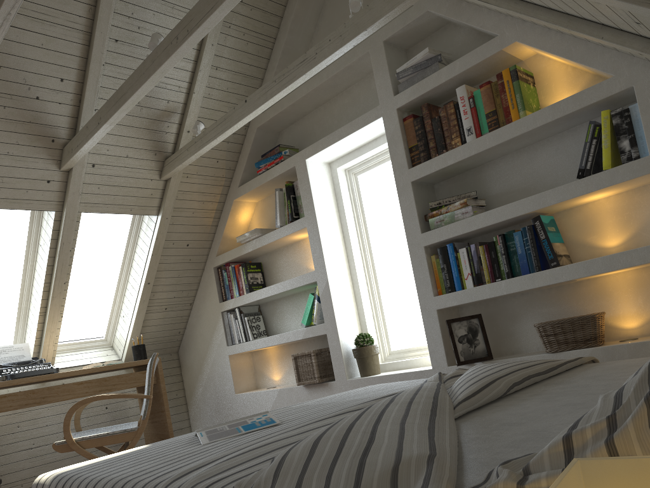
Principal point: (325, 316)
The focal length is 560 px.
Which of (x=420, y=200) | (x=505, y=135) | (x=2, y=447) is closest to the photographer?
(x=505, y=135)

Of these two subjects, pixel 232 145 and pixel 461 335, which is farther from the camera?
pixel 232 145

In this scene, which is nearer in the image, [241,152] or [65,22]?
[65,22]

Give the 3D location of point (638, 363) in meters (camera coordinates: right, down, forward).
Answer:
(0.86, 0.13, 1.54)

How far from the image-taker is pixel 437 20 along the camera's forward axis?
108 inches

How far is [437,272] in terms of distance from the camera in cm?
278

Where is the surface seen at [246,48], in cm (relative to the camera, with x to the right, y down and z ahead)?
(-47, -159, 331)

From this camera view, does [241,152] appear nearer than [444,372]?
No

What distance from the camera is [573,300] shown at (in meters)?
2.49

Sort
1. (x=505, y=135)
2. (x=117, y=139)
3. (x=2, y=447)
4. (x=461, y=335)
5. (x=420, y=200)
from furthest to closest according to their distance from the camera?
(x=2, y=447)
(x=117, y=139)
(x=420, y=200)
(x=461, y=335)
(x=505, y=135)

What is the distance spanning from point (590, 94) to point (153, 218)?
8.66 feet

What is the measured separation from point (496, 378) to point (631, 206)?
135 cm

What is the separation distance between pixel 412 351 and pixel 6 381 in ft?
7.63

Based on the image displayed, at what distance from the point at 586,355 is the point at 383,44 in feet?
5.96

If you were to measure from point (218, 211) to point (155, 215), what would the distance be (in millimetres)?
468

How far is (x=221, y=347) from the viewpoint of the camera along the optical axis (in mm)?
4108

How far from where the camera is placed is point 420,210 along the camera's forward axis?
2812mm

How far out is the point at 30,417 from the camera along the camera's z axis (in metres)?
3.71

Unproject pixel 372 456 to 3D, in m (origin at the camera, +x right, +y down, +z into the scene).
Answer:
(0.06, 0.19, 0.75)

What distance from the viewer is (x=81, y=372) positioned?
3459 mm

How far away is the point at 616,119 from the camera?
7.03 ft

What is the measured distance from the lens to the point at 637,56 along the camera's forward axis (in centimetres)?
203

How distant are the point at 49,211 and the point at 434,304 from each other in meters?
2.27
